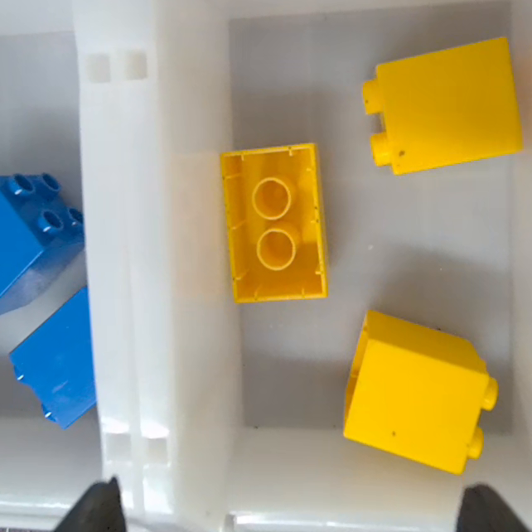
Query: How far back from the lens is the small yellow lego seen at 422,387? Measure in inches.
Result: 6.9
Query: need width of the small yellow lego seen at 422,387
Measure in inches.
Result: 1.6
